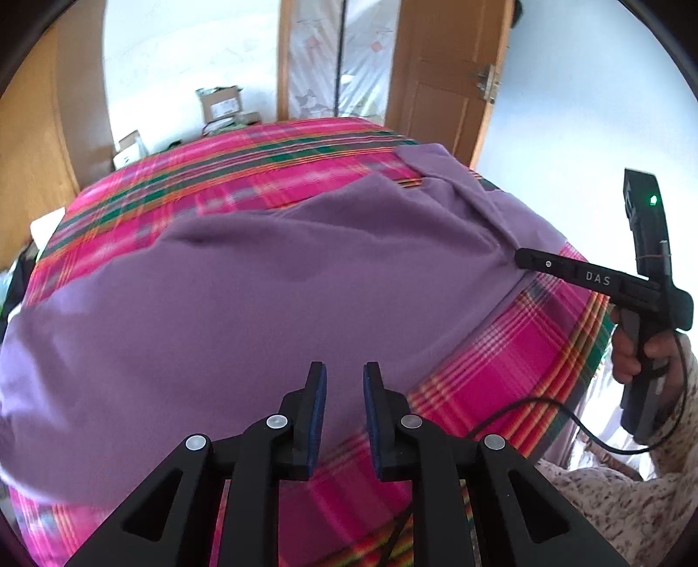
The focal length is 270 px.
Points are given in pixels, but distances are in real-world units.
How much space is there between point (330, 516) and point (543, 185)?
4.731 feet

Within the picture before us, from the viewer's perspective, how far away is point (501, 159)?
1.125 metres

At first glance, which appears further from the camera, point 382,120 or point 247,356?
point 382,120

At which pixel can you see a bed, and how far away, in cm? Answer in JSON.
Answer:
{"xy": [271, 174], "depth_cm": 33.0}

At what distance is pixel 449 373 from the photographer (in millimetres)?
163

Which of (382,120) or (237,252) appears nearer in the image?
(237,252)

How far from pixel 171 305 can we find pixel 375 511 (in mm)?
178

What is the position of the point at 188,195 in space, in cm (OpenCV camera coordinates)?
(-21.0, -14.0, 29.1)

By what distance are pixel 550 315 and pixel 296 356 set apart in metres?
0.228

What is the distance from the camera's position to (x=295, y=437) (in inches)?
2.87

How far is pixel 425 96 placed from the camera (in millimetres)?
1149

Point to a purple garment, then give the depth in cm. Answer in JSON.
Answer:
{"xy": [227, 297], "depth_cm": 16.7}

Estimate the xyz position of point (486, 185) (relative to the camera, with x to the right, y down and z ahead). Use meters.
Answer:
(0.234, -0.194, 0.381)

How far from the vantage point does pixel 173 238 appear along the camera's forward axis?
17.6cm

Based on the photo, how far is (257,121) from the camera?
102.6 cm

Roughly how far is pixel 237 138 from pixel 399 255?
0.465 meters

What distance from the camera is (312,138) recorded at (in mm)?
453

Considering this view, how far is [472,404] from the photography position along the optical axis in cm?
14.9

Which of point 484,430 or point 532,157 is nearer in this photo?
point 484,430
